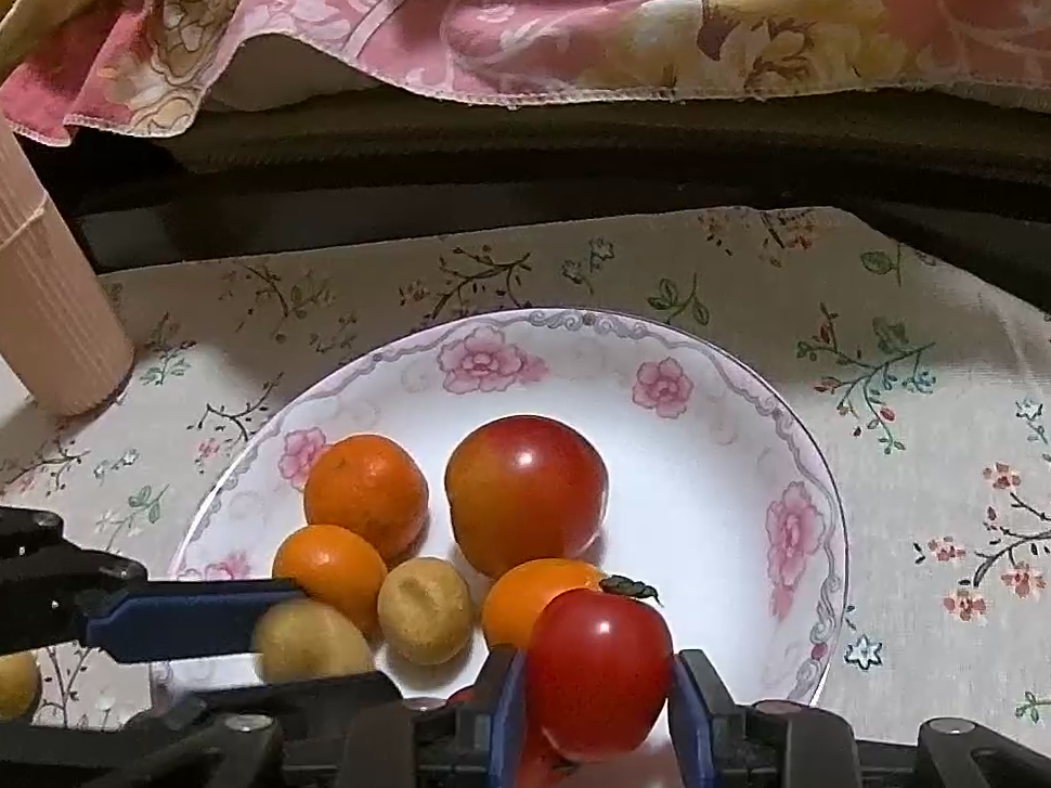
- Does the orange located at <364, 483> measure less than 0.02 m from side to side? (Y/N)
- N
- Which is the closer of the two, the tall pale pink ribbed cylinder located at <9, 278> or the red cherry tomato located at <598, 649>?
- Of the red cherry tomato located at <598, 649> and the tall pale pink ribbed cylinder located at <9, 278>, the one nearer the lens is the red cherry tomato.
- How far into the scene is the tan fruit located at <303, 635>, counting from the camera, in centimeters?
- The tan fruit located at <303, 635> is at a depth of 16.9 cm.
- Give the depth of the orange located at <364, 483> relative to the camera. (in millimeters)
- Measured from the camera, the orange located at <364, 483> is 214 mm away.
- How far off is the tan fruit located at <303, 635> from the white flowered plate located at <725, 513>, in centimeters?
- Between the white flowered plate located at <725, 513> and the tan fruit located at <303, 635>, the distance is 11.0 cm.
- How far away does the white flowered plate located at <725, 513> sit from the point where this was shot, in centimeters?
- The range from the camera to the white flowered plate located at <725, 513> is 21.1 cm.
